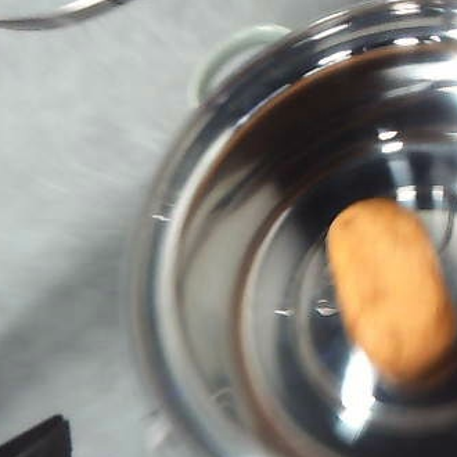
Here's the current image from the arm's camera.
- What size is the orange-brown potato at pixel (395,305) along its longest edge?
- I'd put the orange-brown potato at pixel (395,305) at 3.6 inches.
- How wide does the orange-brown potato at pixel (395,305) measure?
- Roughly 2.0 inches.
